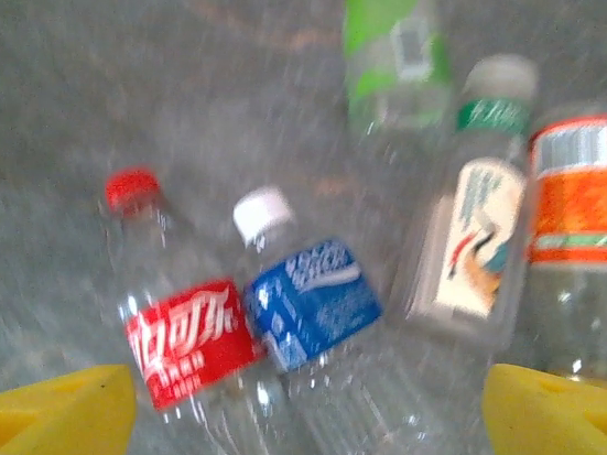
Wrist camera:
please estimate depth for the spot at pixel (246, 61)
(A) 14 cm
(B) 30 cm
(B)
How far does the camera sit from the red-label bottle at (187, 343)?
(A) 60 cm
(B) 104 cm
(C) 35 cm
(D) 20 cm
(D)
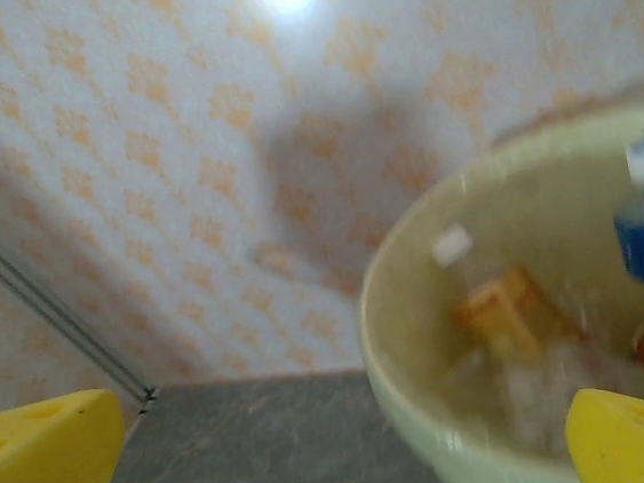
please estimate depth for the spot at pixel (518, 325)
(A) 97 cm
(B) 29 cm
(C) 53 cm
(B)
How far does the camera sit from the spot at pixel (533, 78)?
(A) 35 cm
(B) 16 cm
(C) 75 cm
(A)
